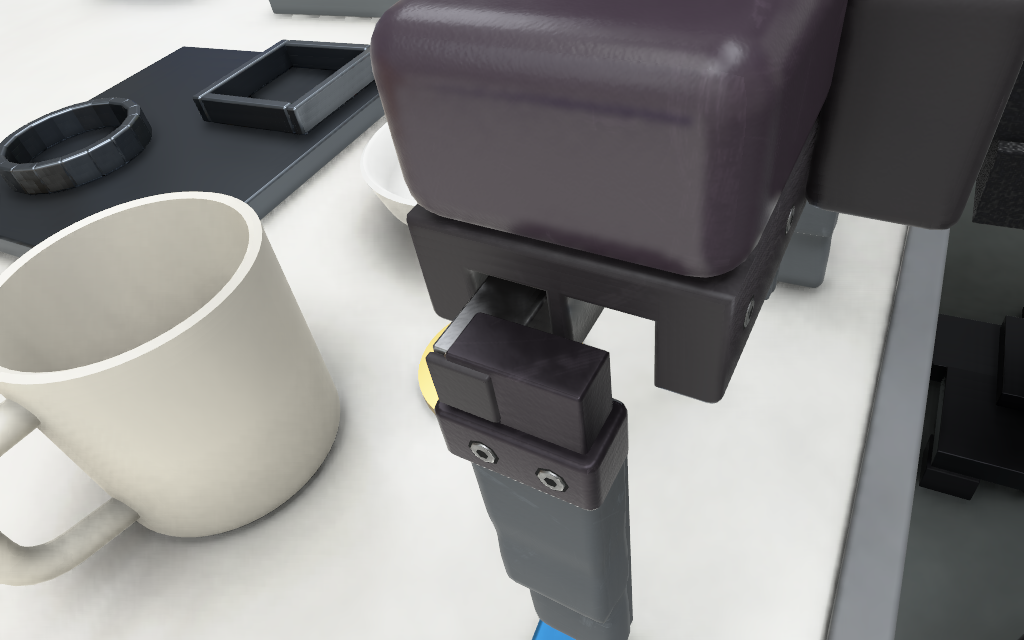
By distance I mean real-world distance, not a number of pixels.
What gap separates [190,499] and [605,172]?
0.646 feet

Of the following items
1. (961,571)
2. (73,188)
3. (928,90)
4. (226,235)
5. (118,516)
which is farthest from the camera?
(961,571)

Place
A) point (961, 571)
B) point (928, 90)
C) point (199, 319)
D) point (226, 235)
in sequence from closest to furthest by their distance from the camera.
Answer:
point (928, 90) < point (199, 319) < point (226, 235) < point (961, 571)

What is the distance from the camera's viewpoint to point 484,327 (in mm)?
93

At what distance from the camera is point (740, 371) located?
0.25 m

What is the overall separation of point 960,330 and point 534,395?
1.33 m

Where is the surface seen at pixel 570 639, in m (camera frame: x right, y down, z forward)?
(0.016, 0.088, 0.190)

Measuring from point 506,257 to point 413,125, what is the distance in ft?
0.07

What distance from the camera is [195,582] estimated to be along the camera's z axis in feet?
0.74

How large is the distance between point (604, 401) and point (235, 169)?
367 millimetres

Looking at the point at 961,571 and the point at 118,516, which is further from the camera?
the point at 961,571

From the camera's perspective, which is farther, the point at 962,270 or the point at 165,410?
the point at 962,270

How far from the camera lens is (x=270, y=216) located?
38.5cm

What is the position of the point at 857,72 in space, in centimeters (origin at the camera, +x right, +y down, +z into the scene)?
(4.6, -3.3, 9.2)

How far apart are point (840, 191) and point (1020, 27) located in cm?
3.0

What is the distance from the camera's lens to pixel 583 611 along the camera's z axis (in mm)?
127

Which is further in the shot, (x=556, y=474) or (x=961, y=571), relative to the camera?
(x=961, y=571)

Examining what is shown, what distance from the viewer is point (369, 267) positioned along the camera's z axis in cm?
33.6

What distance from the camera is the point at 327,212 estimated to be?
1.242 feet

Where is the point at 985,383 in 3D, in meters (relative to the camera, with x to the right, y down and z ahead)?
(0.749, 0.101, 1.096)

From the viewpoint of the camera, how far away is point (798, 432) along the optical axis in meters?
0.23

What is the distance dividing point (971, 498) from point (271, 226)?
1.12 metres

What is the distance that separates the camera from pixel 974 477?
102.5 centimetres
